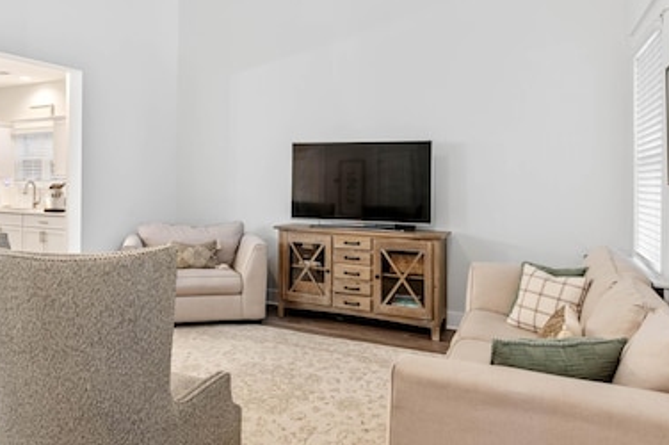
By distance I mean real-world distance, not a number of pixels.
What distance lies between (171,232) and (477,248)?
2.79 meters

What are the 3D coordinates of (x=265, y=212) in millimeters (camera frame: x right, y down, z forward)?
(-715, -111, 5447)

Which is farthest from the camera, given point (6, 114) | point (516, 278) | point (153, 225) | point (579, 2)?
point (6, 114)

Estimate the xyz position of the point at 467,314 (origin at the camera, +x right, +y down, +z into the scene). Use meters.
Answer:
(0.80, 0.55, 3.56)

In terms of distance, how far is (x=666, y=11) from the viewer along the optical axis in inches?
113

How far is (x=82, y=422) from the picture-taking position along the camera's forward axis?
147 cm

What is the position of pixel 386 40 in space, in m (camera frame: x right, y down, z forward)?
(0.47, -1.68, 4.88)

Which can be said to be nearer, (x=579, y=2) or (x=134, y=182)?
(x=579, y=2)

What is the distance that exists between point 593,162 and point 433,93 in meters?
1.35

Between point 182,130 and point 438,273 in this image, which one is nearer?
point 438,273

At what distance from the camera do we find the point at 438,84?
477 cm

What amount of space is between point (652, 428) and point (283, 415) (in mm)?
1956

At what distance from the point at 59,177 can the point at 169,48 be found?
91.6 inches

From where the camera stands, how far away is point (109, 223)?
16.1 feet

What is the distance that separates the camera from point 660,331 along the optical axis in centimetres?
169

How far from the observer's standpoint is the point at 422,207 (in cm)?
466

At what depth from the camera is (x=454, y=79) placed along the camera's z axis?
186 inches

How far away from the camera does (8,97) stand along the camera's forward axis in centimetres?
680

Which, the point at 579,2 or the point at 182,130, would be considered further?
the point at 182,130

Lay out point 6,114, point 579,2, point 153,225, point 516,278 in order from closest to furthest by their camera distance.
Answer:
point 516,278, point 579,2, point 153,225, point 6,114

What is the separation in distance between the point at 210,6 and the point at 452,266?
3620 millimetres

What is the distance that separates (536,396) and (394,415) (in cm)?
38

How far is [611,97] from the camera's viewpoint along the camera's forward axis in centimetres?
434
